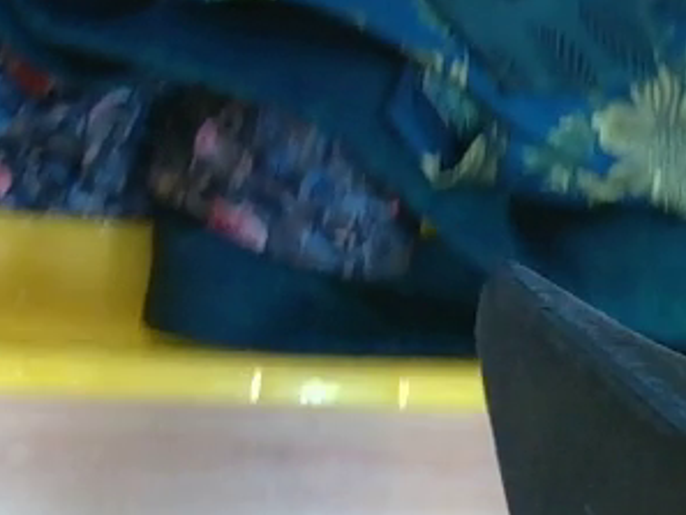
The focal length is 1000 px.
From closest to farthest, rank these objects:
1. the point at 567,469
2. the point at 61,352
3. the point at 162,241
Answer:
the point at 567,469 → the point at 61,352 → the point at 162,241

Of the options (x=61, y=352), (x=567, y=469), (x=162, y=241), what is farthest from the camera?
(x=162, y=241)

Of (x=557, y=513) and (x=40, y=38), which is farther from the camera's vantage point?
(x=40, y=38)

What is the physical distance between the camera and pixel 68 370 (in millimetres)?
267

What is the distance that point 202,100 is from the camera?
0.957 feet

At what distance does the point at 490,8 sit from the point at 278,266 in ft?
0.330

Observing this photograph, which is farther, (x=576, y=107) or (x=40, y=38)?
(x=576, y=107)

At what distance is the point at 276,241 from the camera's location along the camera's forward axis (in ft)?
0.970

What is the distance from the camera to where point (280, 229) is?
294 mm

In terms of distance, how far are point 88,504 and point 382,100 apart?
0.164 meters

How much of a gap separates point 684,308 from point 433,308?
0.086 meters

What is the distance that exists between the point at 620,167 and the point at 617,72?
0.097 ft

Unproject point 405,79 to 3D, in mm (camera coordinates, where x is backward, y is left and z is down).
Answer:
(-283, -17, -51)

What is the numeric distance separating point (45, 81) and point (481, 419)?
0.193 m

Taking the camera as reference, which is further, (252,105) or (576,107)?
(576,107)

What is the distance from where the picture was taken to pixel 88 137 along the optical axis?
0.305 m

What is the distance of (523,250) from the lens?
0.321m

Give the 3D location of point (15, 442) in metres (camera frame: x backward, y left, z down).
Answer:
(-0.320, 0.107, 0.060)

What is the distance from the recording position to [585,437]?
114mm

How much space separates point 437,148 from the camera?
285 millimetres

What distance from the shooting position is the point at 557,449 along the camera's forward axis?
4.82 inches

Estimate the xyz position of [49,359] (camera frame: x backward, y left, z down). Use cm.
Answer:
(-26.6, 8.0, 2.7)

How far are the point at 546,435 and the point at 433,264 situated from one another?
7.79 inches
